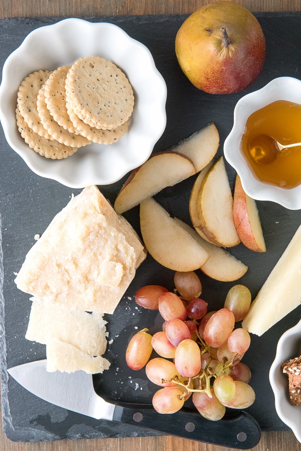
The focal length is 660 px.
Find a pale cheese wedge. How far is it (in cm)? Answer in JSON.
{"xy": [83, 256], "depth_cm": 43.7}
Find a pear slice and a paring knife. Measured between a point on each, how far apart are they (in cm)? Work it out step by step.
Pear slice: pixel (217, 206), depth ≈ 46.9 cm
Paring knife: pixel (132, 414), depth ≈ 47.1 cm
Offset across the image ≈ 16.0 cm
Depth offset = 47.1 - 46.9 = 0.2 cm
Straight-line distance = √(offset across the image² + depth offset²) = √(16.0² + 0.2²) = 16.0 cm
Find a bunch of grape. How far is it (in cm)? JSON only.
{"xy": [194, 348], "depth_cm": 43.5}
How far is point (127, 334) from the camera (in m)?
0.488
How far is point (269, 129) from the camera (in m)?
0.452
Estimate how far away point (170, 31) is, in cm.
47.1
